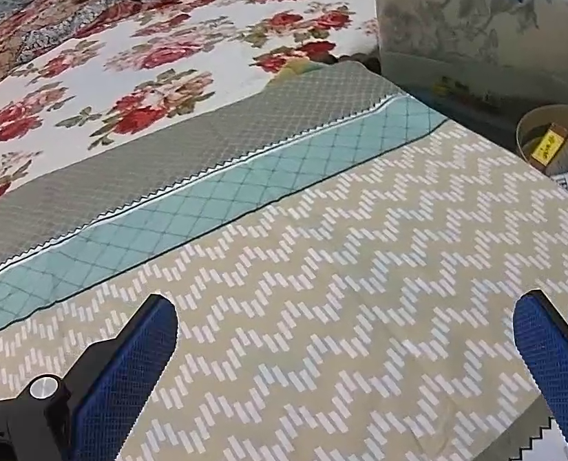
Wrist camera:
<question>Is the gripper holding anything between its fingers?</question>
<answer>No, there is nothing held between its fingers.</answer>
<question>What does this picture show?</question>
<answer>A gripper with two blue fingers is held over a surface covered with beige zigzag fabric with teal and grey bands, next to white fabric printed with red flowers, with a small yellow and red item in a round container at the right.</answer>
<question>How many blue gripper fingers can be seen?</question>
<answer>Two gripper fingers</answer>
<question>Where along the depth axis is the spot at pixel [211, 69], counting from the camera?</question>
<answer>Around 82.2 centimetres.</answer>
<question>Depth to the patterned bed seen at [290, 271], please.</question>
<answer>About 33.6 centimetres from the camera.</answer>
